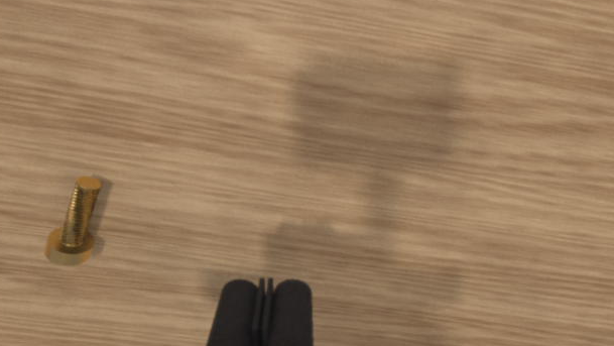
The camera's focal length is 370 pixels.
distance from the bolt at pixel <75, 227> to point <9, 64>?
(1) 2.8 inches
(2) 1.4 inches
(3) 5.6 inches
(1) 2.8 inches
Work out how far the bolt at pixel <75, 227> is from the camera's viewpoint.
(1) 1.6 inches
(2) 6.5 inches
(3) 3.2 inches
(2) 6.5 inches
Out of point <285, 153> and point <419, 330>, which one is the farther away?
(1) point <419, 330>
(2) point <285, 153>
(1) point <419, 330>
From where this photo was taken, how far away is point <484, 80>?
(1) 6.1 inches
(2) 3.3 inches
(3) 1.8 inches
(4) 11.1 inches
(1) 6.1 inches
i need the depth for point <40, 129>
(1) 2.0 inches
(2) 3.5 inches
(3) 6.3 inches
(3) 6.3 inches
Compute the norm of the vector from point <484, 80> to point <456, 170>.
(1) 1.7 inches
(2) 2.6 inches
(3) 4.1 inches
(1) 1.7 inches
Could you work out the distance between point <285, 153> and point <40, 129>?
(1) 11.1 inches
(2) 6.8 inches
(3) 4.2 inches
(3) 4.2 inches
